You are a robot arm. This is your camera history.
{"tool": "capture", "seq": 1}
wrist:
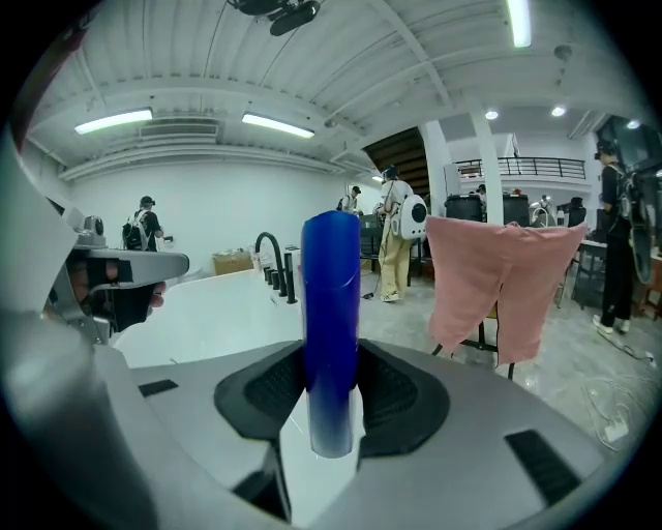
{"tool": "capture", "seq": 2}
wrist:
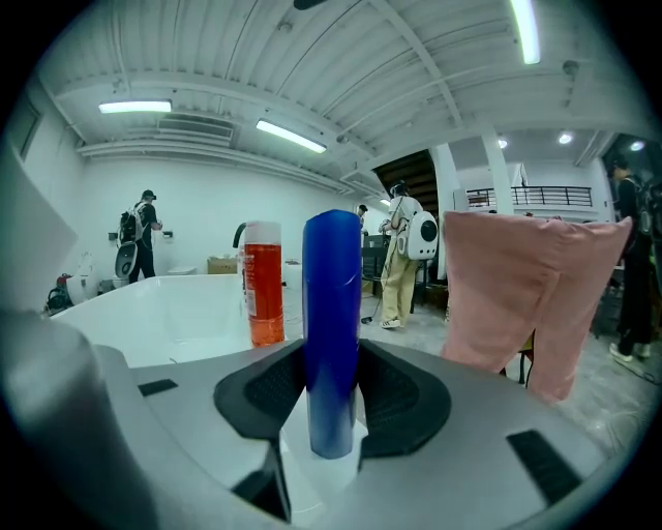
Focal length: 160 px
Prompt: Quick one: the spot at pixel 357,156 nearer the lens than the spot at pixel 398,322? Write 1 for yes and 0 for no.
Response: 0

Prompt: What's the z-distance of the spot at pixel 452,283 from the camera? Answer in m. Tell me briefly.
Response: Roughly 0.47 m.

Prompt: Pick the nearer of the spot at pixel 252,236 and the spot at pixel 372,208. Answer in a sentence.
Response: The spot at pixel 252,236 sits closer.

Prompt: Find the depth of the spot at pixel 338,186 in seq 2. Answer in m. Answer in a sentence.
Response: The spot at pixel 338,186 in seq 2 sits about 3.90 m away.

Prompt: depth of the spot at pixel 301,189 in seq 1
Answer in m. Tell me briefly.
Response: Roughly 3.72 m from the viewpoint.

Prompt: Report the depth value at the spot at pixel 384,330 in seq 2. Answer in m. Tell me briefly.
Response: Roughly 1.47 m from the viewpoint.

